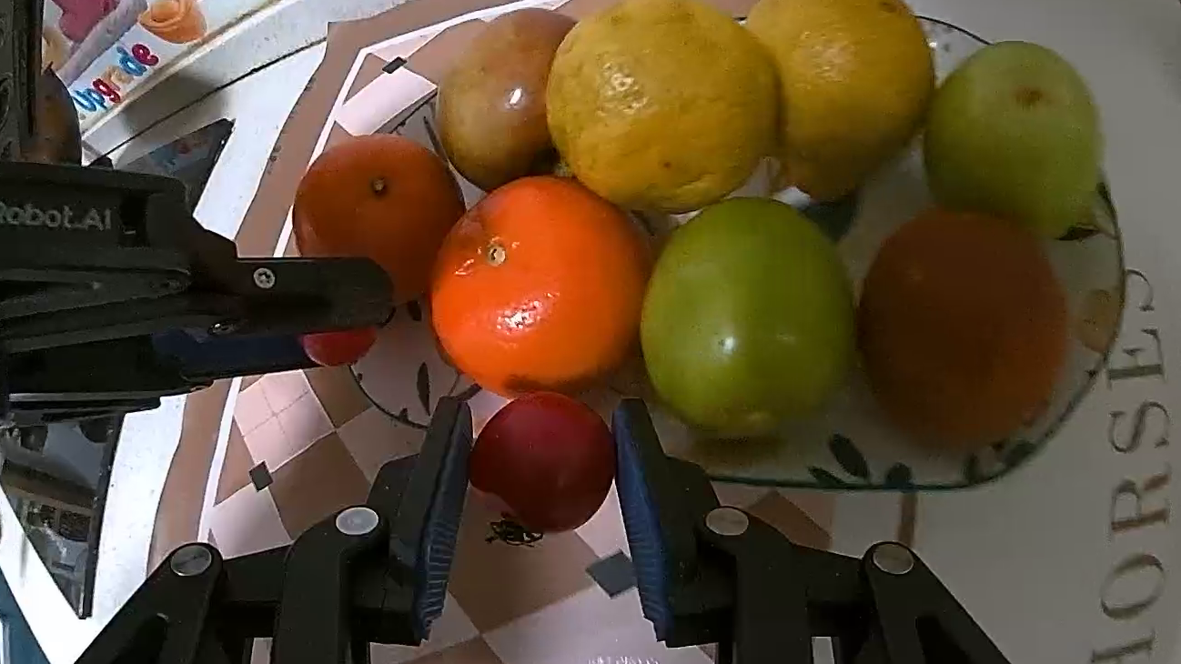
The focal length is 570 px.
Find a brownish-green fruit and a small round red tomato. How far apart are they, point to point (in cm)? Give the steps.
Brownish-green fruit: at (489, 97), depth ≈ 16.6 cm
Small round red tomato: at (545, 455), depth ≈ 11.0 cm
Gap across the image ≈ 9.1 cm
Depth gap = 16.6 - 11.0 = 5.6 cm
Total distance = √(gap across the image² + depth gap²) = √(9.1² + 5.6²) = 10.7 cm
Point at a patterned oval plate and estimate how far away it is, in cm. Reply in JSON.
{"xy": [843, 447], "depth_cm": 12.1}
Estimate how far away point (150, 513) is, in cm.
24.9
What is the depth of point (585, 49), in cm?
12.4
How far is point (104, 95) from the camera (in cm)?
49.3
